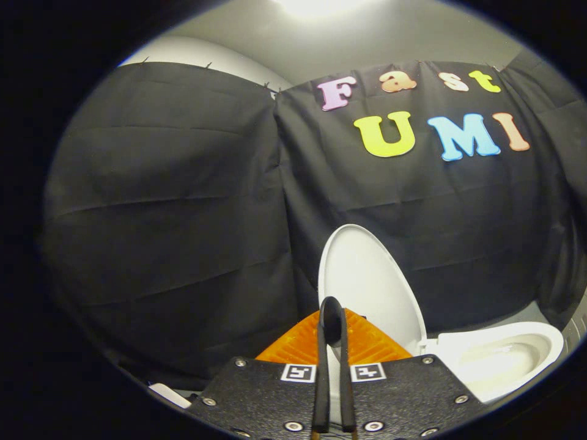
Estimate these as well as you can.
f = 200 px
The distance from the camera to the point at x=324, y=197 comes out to 102.4 cm.
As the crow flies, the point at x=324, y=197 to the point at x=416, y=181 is 47.2 cm.
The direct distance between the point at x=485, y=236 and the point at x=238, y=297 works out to 122.2 cm.
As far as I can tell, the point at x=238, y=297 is 78.2 cm from the camera.
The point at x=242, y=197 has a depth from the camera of 92.1 cm.
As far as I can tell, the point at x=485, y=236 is 64.6 cm from the camera.
